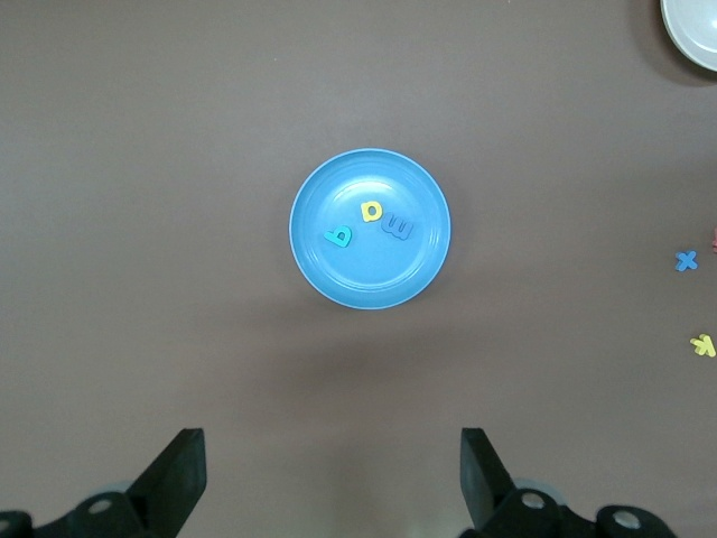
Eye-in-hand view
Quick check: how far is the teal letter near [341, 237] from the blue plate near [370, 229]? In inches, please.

About 1.5 inches

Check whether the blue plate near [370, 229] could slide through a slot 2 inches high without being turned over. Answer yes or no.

Yes

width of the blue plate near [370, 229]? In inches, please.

About 7.7 inches

